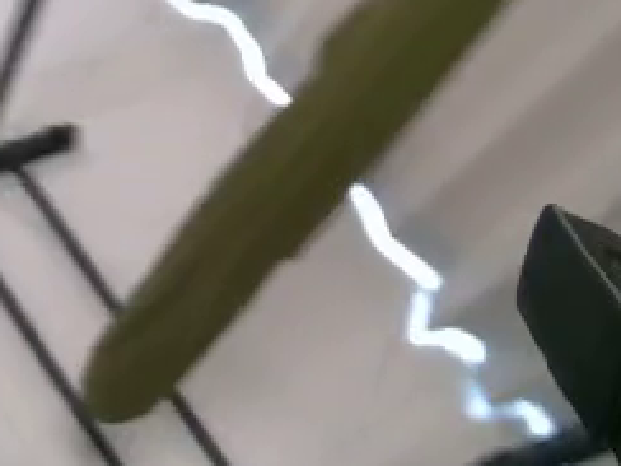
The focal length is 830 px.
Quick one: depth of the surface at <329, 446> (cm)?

It's roughly 130.2 centimeters from the lens.

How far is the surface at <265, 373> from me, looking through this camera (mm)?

The surface at <265, 373> sits about 1309 millimeters away.

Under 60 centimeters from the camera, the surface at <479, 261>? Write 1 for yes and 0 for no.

0

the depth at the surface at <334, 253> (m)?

Maybe 1.530 meters.

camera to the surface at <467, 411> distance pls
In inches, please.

That's 59.0 inches.

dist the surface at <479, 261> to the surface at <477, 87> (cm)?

Approximately 29.5 centimeters.

